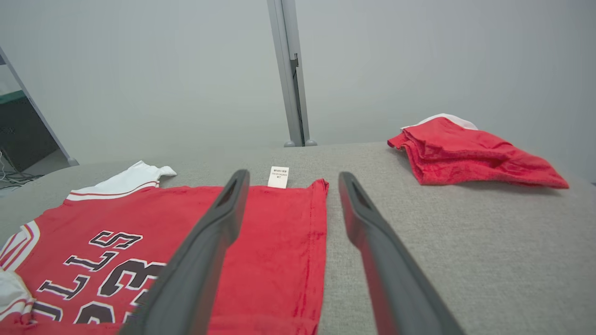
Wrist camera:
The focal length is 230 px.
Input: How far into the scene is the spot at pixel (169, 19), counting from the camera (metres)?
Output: 0.628 metres.
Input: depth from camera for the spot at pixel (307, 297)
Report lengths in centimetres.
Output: 18.7 centimetres.
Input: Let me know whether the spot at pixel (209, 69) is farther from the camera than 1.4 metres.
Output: Nope.
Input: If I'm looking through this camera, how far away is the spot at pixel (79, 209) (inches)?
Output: 13.3 inches.
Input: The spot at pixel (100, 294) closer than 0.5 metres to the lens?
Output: Yep.
